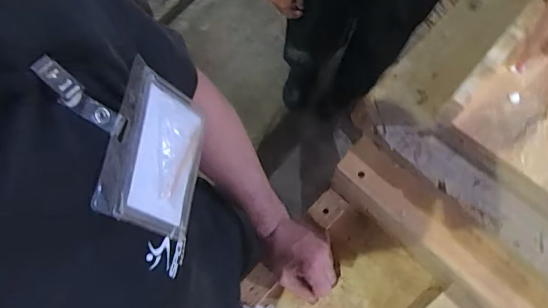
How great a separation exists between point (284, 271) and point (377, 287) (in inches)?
5.77

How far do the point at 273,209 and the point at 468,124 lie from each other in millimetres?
275

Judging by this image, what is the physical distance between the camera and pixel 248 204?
58.1 centimetres

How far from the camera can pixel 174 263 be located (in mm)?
296

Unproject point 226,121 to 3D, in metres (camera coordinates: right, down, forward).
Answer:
(-0.060, -0.041, 0.542)

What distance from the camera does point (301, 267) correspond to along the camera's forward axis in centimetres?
59.2

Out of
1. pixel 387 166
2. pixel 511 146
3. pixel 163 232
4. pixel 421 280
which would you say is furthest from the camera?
pixel 421 280

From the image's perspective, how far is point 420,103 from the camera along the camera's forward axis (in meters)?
0.562

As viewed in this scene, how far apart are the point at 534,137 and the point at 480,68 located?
10.9 centimetres

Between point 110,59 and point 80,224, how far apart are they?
0.095 meters

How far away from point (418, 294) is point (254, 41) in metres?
1.283

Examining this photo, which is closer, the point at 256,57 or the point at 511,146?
the point at 511,146

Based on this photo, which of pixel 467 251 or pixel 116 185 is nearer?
pixel 116 185

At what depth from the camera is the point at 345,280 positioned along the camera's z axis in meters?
0.655

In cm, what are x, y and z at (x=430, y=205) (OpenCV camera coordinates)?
(19.8, 6.6, 55.0)

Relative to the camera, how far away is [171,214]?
291mm

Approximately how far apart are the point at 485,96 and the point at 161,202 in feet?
1.398

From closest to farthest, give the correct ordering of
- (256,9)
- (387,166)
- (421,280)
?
(387,166) → (421,280) → (256,9)

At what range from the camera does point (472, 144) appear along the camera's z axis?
1.746 feet

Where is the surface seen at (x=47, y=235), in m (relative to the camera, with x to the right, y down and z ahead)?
(-0.125, 0.045, 0.239)

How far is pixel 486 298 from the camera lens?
0.518m

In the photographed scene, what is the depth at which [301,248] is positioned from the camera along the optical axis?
0.598 meters

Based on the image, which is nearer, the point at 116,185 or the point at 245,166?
the point at 116,185
